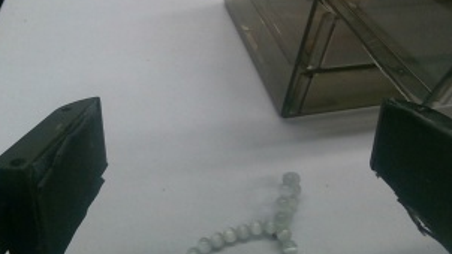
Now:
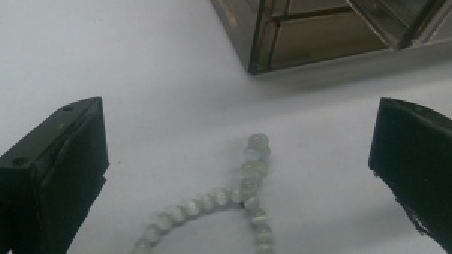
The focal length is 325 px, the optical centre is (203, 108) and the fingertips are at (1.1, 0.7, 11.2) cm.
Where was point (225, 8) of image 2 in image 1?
[259, 55]
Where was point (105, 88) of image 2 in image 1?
[151, 122]
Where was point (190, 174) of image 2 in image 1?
[228, 204]
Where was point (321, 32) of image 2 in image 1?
[348, 84]
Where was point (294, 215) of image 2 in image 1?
[323, 250]
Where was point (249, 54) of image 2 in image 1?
[282, 100]
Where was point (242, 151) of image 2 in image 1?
[276, 186]
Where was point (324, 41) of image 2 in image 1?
[350, 91]
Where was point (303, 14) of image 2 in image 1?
[333, 68]
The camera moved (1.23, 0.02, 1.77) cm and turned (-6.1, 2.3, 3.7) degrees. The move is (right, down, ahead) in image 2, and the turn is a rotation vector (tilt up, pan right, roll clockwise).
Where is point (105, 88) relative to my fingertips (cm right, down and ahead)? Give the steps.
Same point in image 1: (151, 122)
Lens distortion: small
Corrected for the turn = (151, 122) rotated by (6.1, -2.3, -3.7) degrees = (137, 91)
Disparity in x = 137 - 105 = 32 px
Pixels from centre = 137 - 203 = -66 px
Depth = (focal length * move right - pixels from centre * move ahead) / disparity = (325 * 1.23 - (-66) * 1.77) / 32 = (399.75 - (-116.82)) / 32 = 516.57 / 32 = 16.1 cm
Right of the camera = (x - centre x) * depth / focal length = (105 - 203) * 16.1 / 325 = -4.9 cm
Down from the camera = (y - centre y) * depth / focal length = (88 - 108) * 16.1 / 325 = -1.0 cm
From the fingertips = (right, down, depth) - fingertips = (-4.9, -1.0, 16.1) - (1.1, 0.7, 11.2) = (-6.0, -1.7, 4.9) cm
Between the fingers? no
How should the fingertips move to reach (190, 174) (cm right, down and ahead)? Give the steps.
Same point in image 1: (228, 204)
Lens distortion: small
Corrected for the turn = (228, 204) rotated by (6.1, -2.3, -3.7) degrees = (219, 166)
Disparity in x = 219 - 190 = 29 px
Pixels from centre = 219 - 203 = 16 px
Depth = (focal length * move right - pixels from centre * move ahead) / disparity = (325 * 1.23 - 16 * 1.77) / 29 = (399.75 - 28.32) / 29 = 371.43 / 29 = 12.8 cm
Right of the camera = (x - centre x) * depth / focal length = (190 - 203) * 12.8 / 325 = -0.5 cm
Down from the camera = (y - centre y) * depth / focal length = (174 - 108) * 12.8 / 325 = 2.6 cm
From the fingertips = (right, down, depth) - fingertips = (-0.5, 2.6, 12.8) - (1.1, 0.7, 11.2) = (-1.6, 1.9, 1.6) cm
Between the fingers? no
